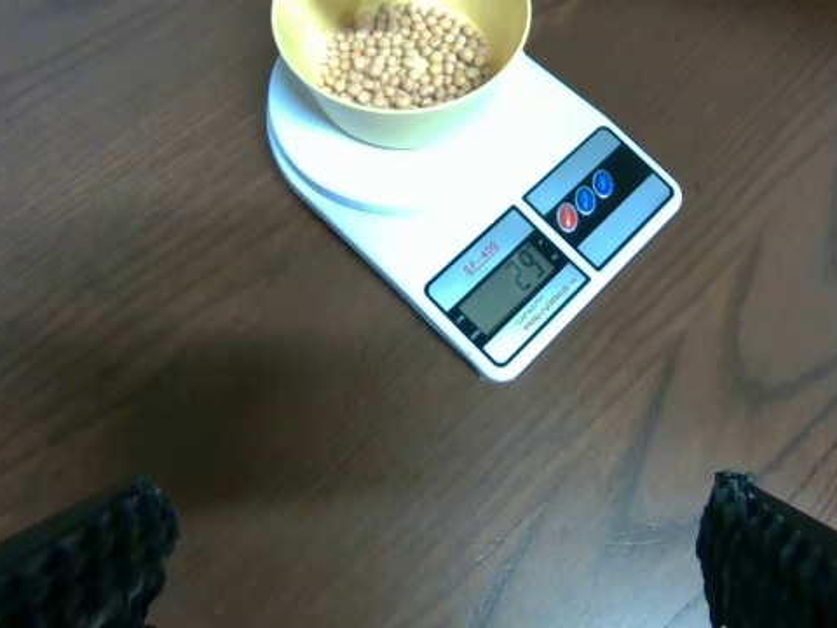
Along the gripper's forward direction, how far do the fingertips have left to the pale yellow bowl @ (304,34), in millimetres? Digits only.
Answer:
237
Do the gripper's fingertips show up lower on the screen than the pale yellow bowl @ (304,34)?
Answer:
Yes
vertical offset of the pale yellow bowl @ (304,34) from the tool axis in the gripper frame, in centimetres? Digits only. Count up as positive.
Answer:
7.4
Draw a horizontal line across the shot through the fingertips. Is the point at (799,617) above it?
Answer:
No
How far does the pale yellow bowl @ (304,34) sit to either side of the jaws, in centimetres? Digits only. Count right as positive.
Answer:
-6.7
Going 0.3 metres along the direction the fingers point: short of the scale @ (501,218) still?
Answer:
No
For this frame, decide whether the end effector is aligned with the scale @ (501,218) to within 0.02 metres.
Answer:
No
